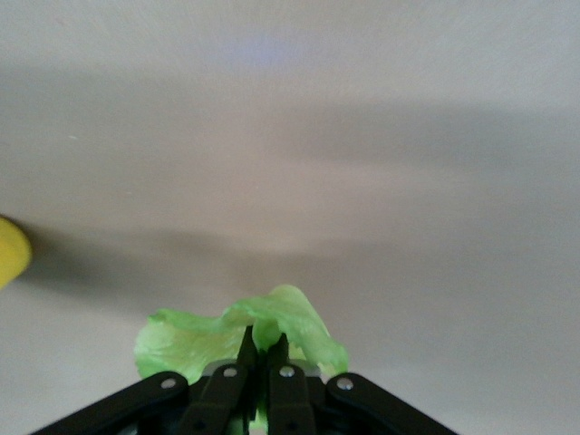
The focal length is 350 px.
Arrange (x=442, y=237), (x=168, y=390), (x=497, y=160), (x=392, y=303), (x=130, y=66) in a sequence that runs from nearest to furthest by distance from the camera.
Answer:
1. (x=168, y=390)
2. (x=130, y=66)
3. (x=497, y=160)
4. (x=442, y=237)
5. (x=392, y=303)

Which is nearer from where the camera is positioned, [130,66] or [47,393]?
[130,66]

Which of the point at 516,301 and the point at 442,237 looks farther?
the point at 516,301

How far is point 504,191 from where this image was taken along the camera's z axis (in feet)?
0.683

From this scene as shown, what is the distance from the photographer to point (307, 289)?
9.22 inches

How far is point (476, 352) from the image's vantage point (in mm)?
261

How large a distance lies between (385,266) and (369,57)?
4.97 inches

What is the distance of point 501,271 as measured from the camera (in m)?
0.232

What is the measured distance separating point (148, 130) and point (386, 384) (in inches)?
9.78

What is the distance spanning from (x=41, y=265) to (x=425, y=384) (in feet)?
0.952

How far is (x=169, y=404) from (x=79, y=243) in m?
0.155

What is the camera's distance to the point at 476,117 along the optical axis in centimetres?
19.0

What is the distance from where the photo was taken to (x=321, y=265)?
22.7cm

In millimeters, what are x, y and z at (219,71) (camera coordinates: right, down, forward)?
(-37, -76, 179)

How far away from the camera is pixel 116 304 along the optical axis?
238 millimetres

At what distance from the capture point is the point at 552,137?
19.5 cm

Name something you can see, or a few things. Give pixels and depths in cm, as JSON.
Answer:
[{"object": "lettuce leaf", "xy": [227, 332], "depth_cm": 15.8}]

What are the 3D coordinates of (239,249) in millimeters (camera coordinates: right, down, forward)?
(-33, 19, 221)
